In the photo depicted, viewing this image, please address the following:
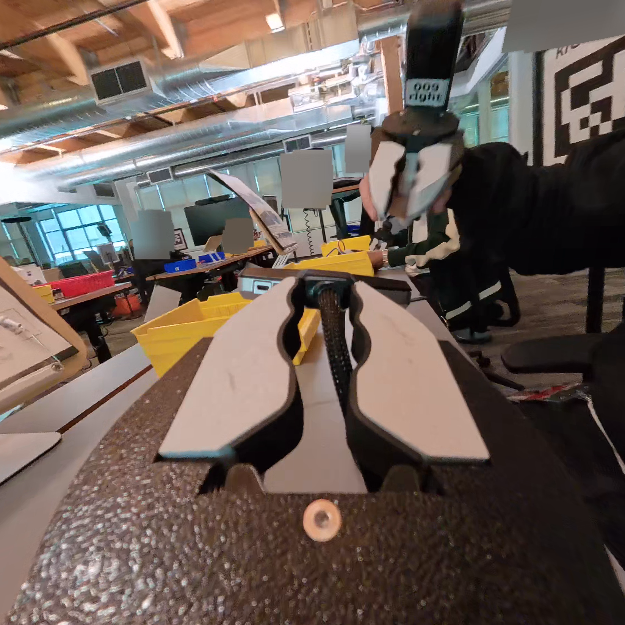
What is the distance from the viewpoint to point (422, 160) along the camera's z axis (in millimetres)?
277

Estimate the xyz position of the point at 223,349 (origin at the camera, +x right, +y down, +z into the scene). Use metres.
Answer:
(-0.026, 0.011, 0.091)

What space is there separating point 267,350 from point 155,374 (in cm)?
60.3

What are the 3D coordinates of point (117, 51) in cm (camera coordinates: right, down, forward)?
(-241.9, -324.5, 388.1)

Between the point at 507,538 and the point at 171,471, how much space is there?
6.0cm

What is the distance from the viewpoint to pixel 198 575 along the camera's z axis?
4.4cm

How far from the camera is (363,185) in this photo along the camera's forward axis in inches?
13.04

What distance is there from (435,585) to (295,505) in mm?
23

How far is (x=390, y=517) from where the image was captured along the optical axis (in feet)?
0.161

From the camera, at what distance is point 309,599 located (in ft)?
0.136

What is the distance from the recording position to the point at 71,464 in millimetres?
378

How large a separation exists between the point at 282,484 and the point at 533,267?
1.411 feet

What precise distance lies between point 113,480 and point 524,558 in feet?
0.232

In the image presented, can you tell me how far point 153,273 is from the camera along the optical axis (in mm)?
3774

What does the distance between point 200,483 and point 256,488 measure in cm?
1.1

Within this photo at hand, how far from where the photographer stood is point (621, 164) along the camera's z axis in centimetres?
32.9

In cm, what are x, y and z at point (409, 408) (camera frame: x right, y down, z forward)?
(2.3, 2.3, 7.1)

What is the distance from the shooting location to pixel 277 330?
0.097 m
